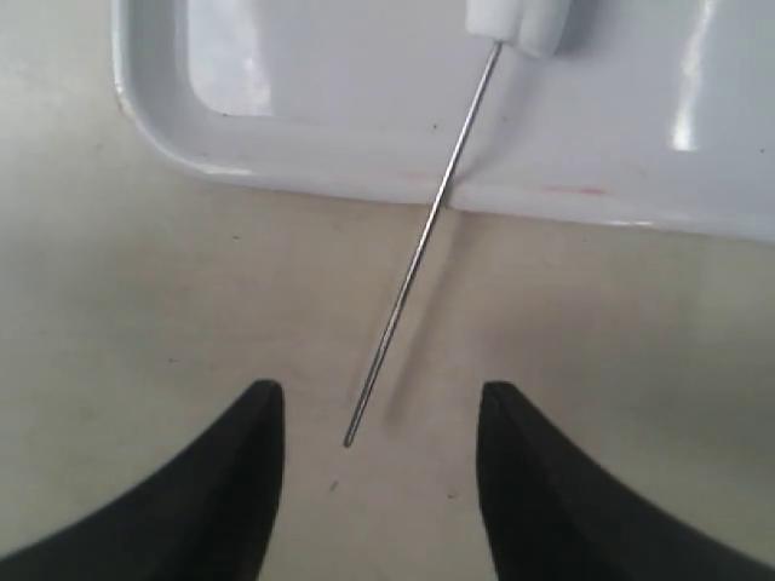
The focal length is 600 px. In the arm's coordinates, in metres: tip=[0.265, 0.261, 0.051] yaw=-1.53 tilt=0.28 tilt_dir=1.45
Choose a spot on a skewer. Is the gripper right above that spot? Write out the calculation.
Skewer: pixel (409, 279)
Going straight down, the gripper lands at: (438, 310)
Error right in the picture ≈ -0.009 m
Error up in the picture ≈ 0.009 m
Picture right, in the arm's axes = (cos(yaw), sin(yaw)) = (cos(-1.53), sin(-1.53)) = (0.041, -0.999)
Picture up, in the arm's axes = (-sin(yaw), cos(yaw)) = (0.999, 0.041)
Move = error right × picture right + error up × picture up = -0.009 × (0.041, -0.999) + 0.009 × (0.999, 0.041) = (0.009, 0.009) m
Goal = tip + move = (0.265, 0.261) + (0.009, 0.009) = (0.274, 0.270) m
Length of the move = √(0.009² + 0.009²) = 0.013 m
Lined up (within 0.02 m)? 0.013 < 0.02, so yes
